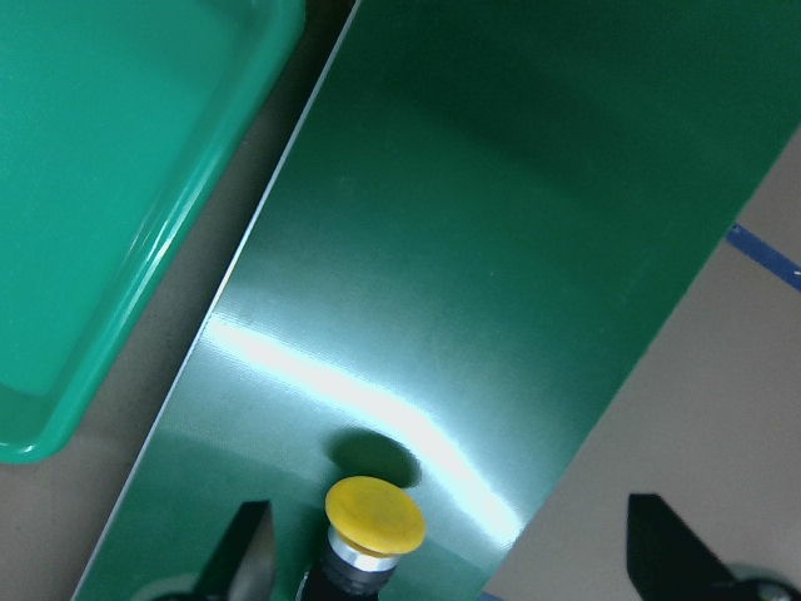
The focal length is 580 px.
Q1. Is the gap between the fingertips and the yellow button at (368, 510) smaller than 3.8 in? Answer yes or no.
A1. Yes

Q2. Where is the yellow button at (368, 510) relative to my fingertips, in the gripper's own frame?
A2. 1.0 in to the left / 0.9 in down / 1.9 in forward

